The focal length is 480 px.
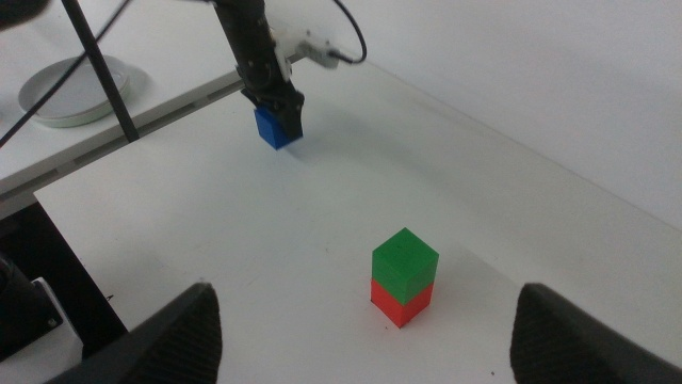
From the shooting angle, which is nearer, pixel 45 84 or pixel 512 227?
pixel 512 227

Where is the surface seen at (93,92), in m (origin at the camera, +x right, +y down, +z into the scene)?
(-0.430, -0.171, 0.840)

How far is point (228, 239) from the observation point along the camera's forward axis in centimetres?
64.5

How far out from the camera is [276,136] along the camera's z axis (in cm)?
70.6

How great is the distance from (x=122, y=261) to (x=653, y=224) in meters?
0.700

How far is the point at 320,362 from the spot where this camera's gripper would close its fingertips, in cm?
44.1

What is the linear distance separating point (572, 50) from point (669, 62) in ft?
0.368

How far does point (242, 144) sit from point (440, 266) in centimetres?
36.5

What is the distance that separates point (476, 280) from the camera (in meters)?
0.594

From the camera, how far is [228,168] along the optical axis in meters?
0.732

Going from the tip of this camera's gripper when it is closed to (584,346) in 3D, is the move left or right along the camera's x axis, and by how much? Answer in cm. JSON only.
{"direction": "right", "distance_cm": 3.7}

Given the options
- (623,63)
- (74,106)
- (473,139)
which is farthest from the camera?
(74,106)

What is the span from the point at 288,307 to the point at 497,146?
16.02 inches

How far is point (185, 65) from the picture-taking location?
904mm

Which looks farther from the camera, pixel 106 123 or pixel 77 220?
pixel 106 123

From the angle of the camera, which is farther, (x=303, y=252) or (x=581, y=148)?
(x=581, y=148)

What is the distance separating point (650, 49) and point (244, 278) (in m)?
0.539

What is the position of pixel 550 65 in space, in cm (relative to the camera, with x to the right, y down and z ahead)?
(27.8, -16.7, 64.5)

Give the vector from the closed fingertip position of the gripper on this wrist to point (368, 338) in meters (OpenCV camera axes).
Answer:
(0.024, 0.135, 0.428)

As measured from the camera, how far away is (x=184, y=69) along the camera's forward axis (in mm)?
897

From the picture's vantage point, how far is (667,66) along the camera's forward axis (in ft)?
1.748

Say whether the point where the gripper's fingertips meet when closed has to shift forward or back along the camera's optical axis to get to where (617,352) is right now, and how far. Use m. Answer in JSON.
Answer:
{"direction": "back", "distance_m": 0.035}

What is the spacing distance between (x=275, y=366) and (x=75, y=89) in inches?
24.71

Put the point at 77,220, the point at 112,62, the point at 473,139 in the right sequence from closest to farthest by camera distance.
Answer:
the point at 77,220
the point at 473,139
the point at 112,62

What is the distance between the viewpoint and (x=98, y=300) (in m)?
0.603

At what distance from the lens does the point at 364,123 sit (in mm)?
791

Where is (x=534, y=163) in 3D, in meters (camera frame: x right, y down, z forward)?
(0.288, -0.041, 0.723)
